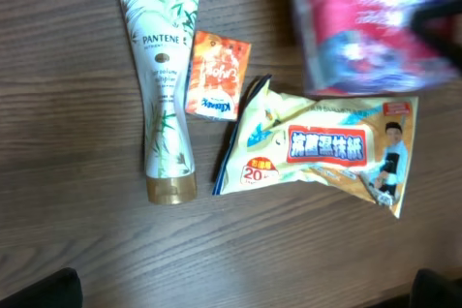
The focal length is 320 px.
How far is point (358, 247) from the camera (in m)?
0.440
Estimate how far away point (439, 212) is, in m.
0.465
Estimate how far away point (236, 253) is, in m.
0.389
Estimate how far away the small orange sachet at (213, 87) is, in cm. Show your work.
Physical span ≈ 7.4 cm
Endpoints: (208, 117), (224, 37)
Apparent span = sqrt((224 - 208)^2 + (117 - 37)^2) = 82 px
Distance from the camera = focal length * physical span / apparent span = 320 * 7.4 / 82 = 28.9 cm
